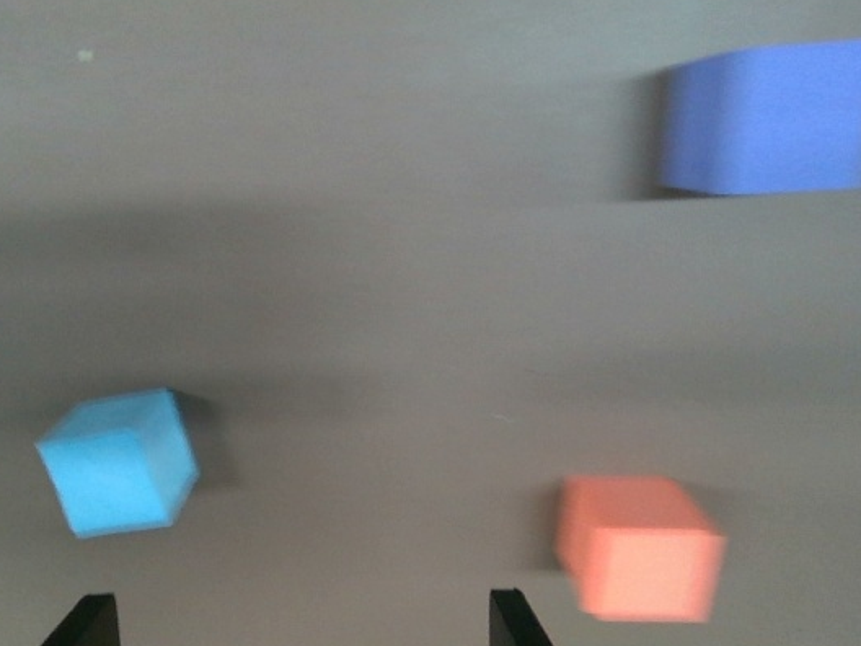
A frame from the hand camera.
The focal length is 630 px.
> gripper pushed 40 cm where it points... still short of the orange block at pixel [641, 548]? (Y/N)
N.
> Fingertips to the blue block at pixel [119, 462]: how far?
Around 21.3 cm.
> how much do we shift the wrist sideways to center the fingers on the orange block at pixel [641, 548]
17.8 cm right.
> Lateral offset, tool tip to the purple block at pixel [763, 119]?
19.2 cm right.
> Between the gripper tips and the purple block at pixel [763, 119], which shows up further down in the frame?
The gripper tips.
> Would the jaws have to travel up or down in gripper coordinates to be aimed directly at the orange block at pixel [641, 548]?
Down.
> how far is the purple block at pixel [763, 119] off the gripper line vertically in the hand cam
15.6 cm up.
